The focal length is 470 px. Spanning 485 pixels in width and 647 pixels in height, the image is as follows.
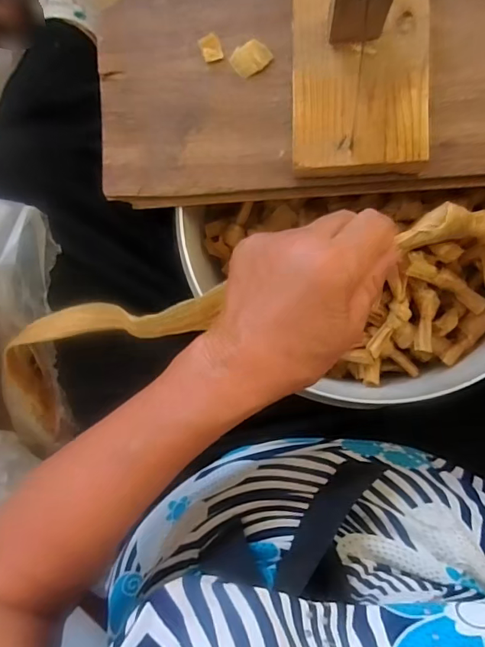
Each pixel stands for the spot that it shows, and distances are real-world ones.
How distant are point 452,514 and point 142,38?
38.2 centimetres

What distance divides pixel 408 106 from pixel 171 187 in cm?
17.2

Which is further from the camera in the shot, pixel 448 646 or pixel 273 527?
pixel 273 527

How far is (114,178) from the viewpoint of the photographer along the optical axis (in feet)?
1.143

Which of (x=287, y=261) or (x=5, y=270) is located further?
(x=5, y=270)

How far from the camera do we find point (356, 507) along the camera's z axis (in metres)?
0.272

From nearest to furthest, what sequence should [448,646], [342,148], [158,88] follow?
[448,646], [342,148], [158,88]

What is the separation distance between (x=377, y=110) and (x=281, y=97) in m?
0.071

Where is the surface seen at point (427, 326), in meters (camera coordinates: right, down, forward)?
(0.152, 0.003, 0.386)

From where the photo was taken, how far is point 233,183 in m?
0.342

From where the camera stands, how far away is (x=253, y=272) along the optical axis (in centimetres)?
25.3

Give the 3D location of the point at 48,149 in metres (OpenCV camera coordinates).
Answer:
(-0.183, -0.165, 0.444)

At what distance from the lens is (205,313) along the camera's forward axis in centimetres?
30.3

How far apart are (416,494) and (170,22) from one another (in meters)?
0.364

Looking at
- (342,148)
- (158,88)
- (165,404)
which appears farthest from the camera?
(158,88)

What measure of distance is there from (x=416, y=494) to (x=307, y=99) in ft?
0.862

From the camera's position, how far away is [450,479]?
11.80 inches

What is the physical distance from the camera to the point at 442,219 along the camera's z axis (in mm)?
258

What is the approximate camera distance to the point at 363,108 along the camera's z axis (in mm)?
312

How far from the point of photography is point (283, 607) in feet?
0.622

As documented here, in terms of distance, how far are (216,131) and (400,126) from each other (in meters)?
0.128

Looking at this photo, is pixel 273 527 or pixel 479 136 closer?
pixel 273 527

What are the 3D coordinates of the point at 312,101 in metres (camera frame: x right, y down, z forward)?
(0.047, -0.148, 0.314)
